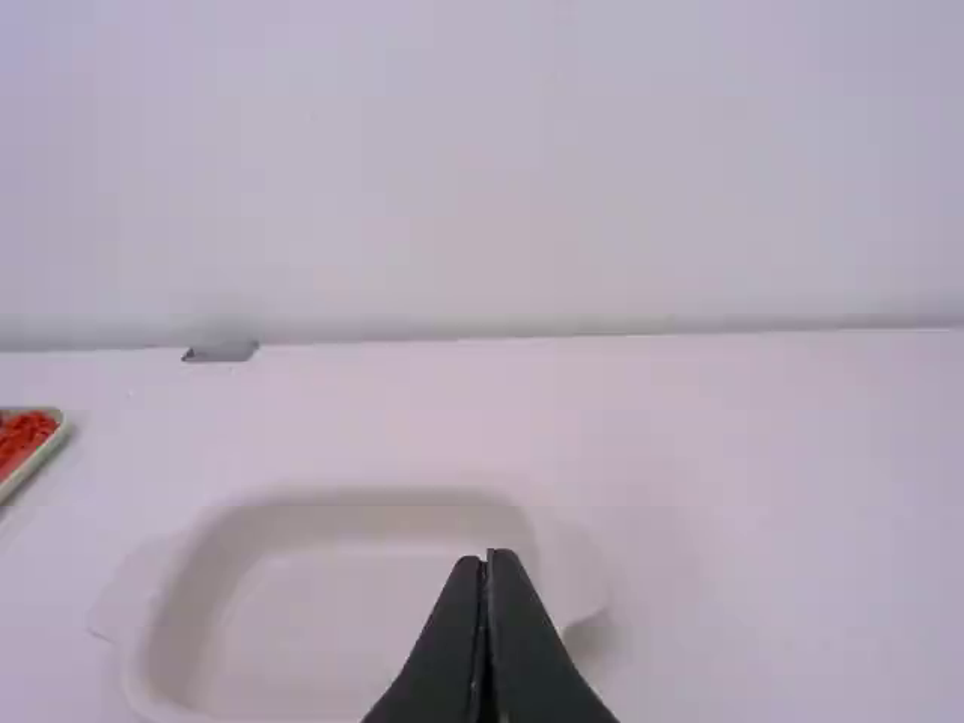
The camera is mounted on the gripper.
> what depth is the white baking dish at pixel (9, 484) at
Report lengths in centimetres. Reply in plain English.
Looking through the camera, the white baking dish at pixel (9, 484) is about 39.0 cm away.
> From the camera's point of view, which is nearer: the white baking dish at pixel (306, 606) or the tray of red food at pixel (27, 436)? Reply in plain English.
Of the white baking dish at pixel (306, 606) and the tray of red food at pixel (27, 436), the camera is closer to the white baking dish.
